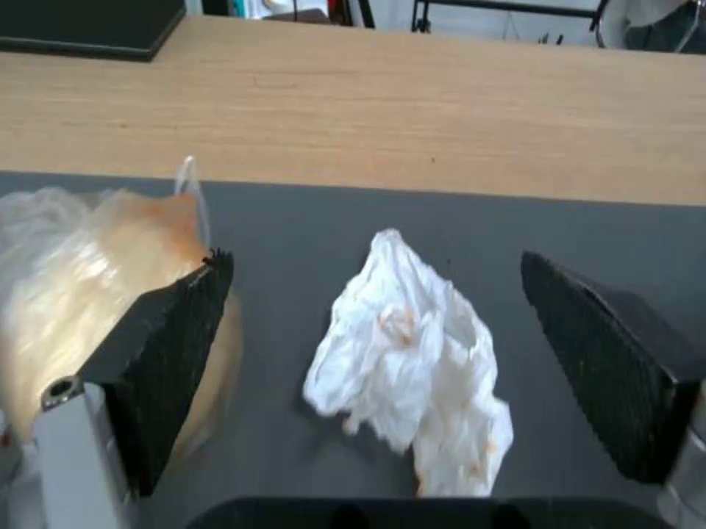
Prompt: Depth ordering question: the point at (207,482) in front of the point at (539,117) relative to the camera?
A: Yes B: No
Response: A

Prompt: Of the point at (615,170) and the point at (356,183), which lies nearer to the camera?
A: the point at (615,170) B: the point at (356,183)
Response: B

Prompt: Can you tell how far the point at (508,54) is from the camera?
A: 81.2cm B: 25.7cm C: 45.7cm D: 14.5cm
Response: C

Prompt: the point at (579,322) or the point at (460,425) nearer to camera
A: the point at (579,322) B: the point at (460,425)
Response: A

Prompt: What's the length of the vector from the point at (356,183) to the point at (539,117)?
A: 10.2cm B: 22.0cm C: 102.3cm D: 47.5cm
Response: B

